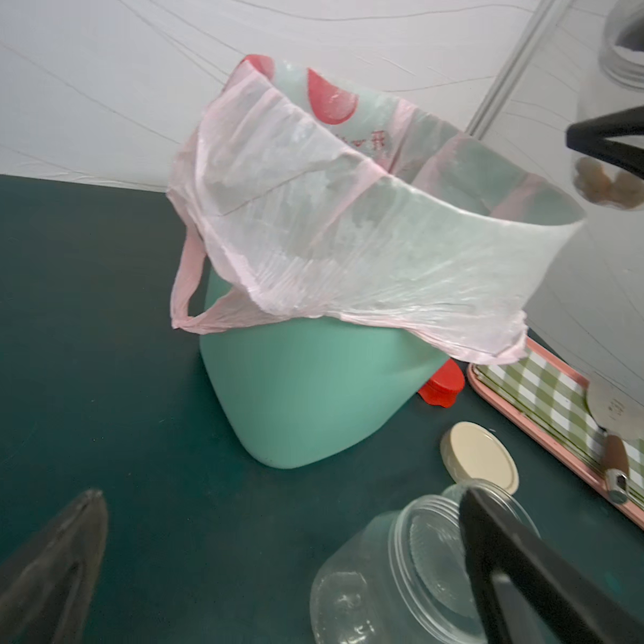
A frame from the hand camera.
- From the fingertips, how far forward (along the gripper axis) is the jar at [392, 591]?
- 0.043 meters.
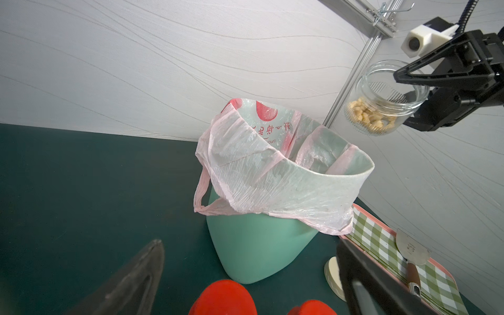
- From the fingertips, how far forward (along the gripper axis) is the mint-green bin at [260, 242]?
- 0.109 meters.
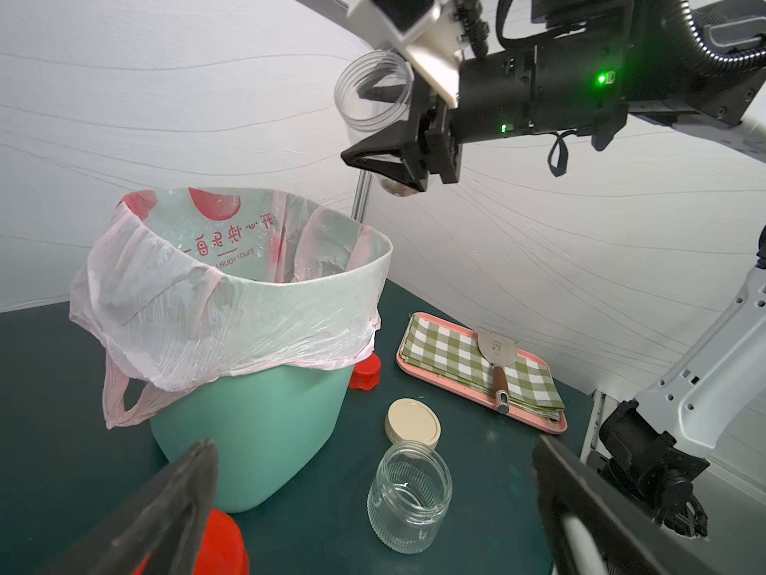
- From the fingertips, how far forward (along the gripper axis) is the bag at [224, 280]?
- 0.119 meters.
